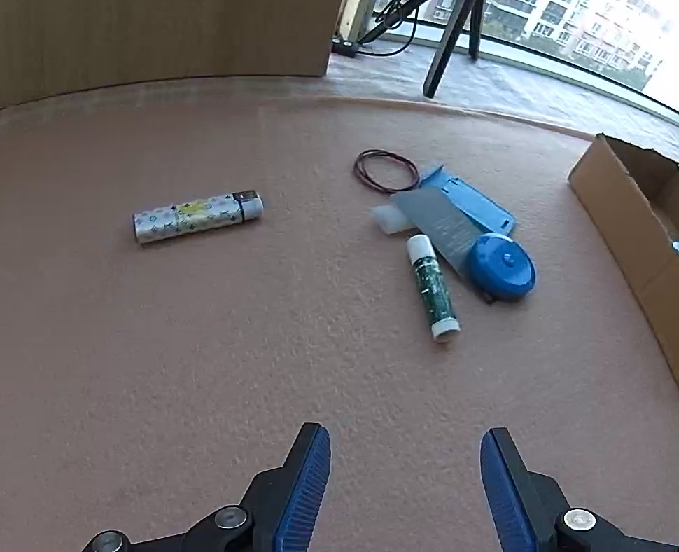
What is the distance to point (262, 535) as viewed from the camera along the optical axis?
0.070m

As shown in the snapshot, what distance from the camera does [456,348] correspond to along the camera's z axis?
0.784ft

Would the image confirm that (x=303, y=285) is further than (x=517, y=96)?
No

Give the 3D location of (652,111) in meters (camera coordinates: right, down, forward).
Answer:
(0.658, -0.385, 0.709)

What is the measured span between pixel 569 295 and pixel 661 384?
105 mm

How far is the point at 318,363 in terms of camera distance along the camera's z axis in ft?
0.712

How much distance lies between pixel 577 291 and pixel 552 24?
545mm

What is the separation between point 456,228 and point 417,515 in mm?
192

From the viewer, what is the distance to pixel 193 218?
0.247 meters

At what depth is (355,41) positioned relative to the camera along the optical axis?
484mm

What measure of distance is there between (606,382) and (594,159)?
0.725 ft

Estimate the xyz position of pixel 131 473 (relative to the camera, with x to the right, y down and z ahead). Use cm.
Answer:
(-9.8, 8.5, 16.5)

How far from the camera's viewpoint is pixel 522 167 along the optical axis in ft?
1.248

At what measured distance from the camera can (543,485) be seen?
0.248 feet

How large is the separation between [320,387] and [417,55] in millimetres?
466

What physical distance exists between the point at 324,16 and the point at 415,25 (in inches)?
9.00

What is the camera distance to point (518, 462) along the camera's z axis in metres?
0.084

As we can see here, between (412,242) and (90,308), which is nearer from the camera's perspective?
(90,308)

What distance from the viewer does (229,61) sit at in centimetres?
36.8

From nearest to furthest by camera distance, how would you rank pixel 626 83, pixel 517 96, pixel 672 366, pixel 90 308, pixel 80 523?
pixel 80 523 < pixel 90 308 < pixel 672 366 < pixel 517 96 < pixel 626 83

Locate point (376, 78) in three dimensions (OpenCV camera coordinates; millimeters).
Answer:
(34, -215, 434)

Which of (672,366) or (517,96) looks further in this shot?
(517,96)

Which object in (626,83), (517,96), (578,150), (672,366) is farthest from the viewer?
(626,83)
